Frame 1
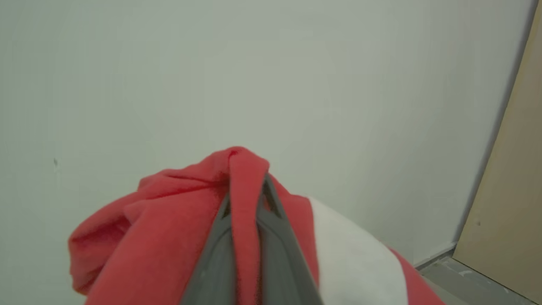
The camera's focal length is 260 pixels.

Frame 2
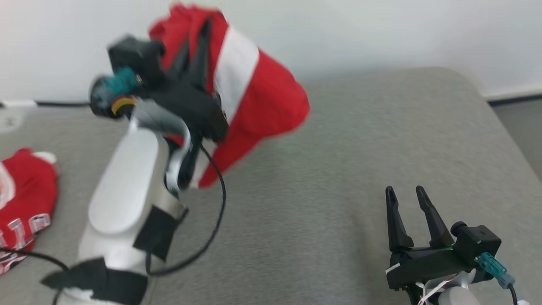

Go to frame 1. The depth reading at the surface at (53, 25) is 30.6 centimeters.
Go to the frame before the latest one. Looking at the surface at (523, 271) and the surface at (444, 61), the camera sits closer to the surface at (444, 61).
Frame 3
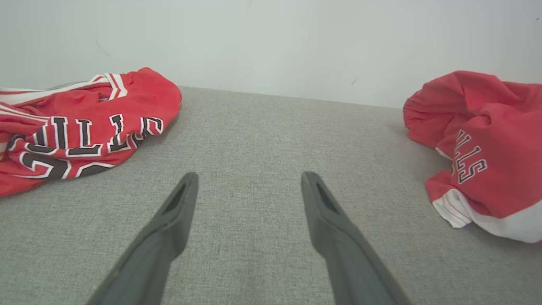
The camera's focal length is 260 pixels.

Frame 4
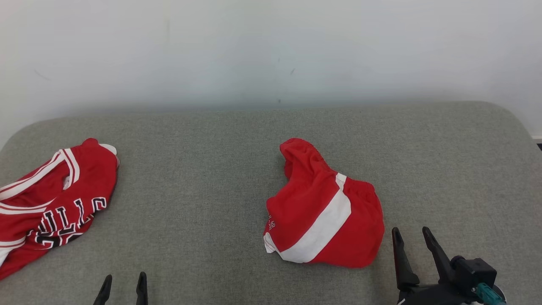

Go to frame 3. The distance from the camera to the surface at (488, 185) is 22.4 centimeters.
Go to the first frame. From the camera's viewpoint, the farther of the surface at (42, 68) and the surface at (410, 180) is the surface at (410, 180).
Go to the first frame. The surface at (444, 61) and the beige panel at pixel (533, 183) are 57.6 centimeters apart.
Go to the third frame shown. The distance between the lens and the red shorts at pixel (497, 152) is 22.2 centimeters.
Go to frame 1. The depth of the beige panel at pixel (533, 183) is 92.1 centimeters.
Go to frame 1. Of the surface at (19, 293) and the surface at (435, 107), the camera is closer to the surface at (19, 293).
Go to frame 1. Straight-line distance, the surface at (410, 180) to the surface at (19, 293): 98.1 centimeters.
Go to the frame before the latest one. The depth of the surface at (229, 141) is 29.2 centimeters.
